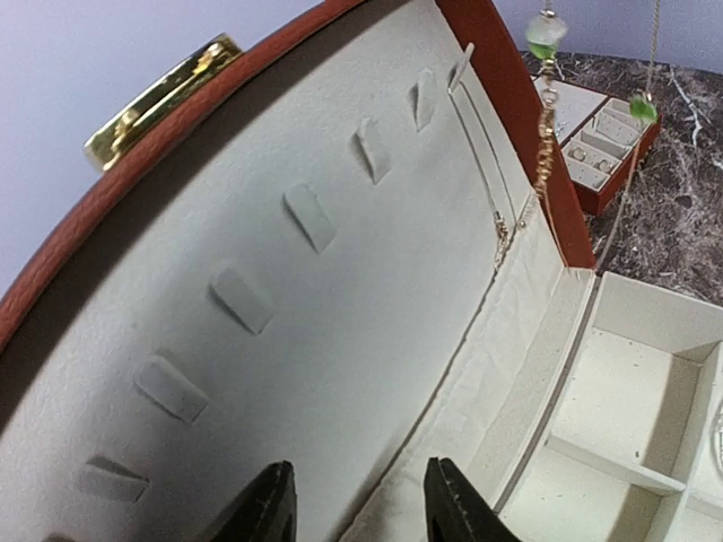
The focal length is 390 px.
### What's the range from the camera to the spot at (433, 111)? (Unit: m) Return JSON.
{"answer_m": 0.114}

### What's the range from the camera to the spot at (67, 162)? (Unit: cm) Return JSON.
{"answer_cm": 30.9}

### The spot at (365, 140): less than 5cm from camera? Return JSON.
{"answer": false}

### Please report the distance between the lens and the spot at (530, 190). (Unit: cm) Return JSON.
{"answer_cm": 16.0}

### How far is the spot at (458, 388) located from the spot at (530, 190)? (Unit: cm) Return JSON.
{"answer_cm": 9.3}

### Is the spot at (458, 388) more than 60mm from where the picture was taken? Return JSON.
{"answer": true}

